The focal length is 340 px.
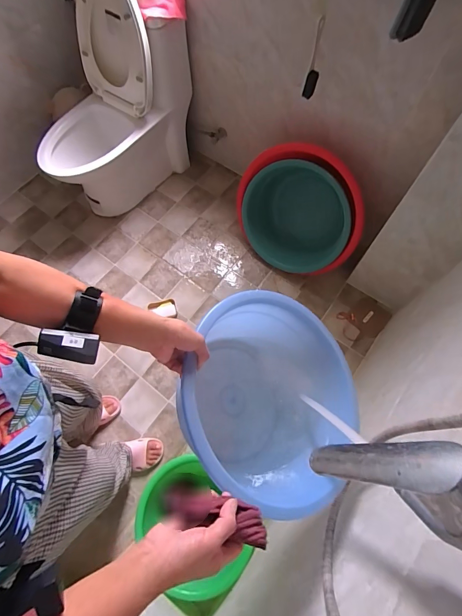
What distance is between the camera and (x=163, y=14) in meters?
1.070

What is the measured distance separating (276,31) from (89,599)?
4.849 feet

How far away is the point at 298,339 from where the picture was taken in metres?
0.737

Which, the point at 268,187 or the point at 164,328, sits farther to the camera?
the point at 268,187

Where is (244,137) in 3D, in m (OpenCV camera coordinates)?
(0.060, -0.797, 1.501)

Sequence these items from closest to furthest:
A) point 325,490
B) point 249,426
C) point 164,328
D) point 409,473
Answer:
point 409,473 < point 164,328 < point 325,490 < point 249,426

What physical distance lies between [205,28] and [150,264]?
990 millimetres

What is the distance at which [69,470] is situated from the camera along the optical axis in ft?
1.951

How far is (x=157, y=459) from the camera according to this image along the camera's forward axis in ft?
4.085

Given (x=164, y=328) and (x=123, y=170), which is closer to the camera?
(x=164, y=328)

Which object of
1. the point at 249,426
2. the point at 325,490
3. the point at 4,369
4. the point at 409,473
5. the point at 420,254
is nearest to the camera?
the point at 409,473

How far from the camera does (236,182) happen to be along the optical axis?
1727 mm

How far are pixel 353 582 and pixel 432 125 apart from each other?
1137 millimetres

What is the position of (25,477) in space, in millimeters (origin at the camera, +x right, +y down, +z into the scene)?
(-202, 163, 337)

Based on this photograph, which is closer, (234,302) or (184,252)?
(234,302)

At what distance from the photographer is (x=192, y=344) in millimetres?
504

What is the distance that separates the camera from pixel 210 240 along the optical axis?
1604mm

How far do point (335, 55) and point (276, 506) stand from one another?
114.7 cm

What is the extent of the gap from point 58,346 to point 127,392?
3.266 ft

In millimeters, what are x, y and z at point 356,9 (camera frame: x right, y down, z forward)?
(332, -795, 839)

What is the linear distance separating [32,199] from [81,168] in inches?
26.36

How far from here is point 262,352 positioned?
2.456ft

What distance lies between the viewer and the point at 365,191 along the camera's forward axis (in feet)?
4.316
